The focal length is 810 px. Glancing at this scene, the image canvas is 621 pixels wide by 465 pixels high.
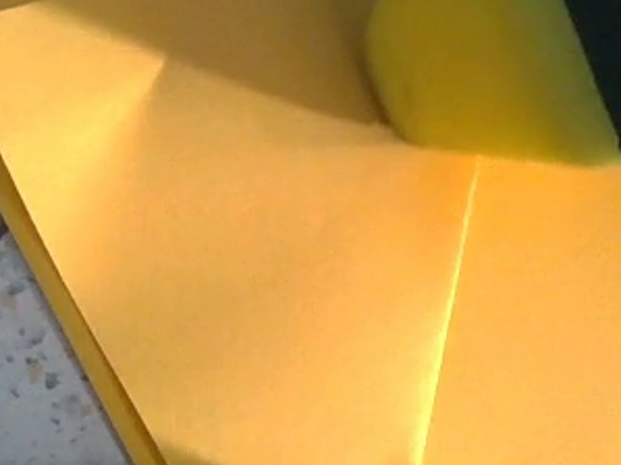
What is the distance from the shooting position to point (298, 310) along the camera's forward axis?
97 mm

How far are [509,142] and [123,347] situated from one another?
0.048 meters

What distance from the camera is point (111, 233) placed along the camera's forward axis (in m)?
0.094

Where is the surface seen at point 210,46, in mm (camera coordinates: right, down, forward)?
(-12, -23, 102)

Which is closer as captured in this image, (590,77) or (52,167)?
(590,77)

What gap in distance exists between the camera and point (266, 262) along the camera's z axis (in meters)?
0.097

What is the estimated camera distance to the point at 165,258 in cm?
9.5

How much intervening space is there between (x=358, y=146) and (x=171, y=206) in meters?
0.025

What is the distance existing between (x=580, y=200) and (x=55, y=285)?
69mm

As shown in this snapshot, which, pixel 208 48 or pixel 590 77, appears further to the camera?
pixel 208 48

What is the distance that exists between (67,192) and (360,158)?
0.035 m

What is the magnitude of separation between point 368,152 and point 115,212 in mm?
32

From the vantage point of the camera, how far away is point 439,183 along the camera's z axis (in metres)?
0.105

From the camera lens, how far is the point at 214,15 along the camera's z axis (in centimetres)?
10.4

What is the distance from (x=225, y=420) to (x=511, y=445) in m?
0.037

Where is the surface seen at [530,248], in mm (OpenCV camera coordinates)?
(29, 2, 107)

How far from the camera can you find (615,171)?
0.370 ft

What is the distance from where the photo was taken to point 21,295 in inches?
3.64

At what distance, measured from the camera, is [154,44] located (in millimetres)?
100

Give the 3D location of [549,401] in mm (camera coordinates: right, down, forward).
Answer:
(31, 22, 103)
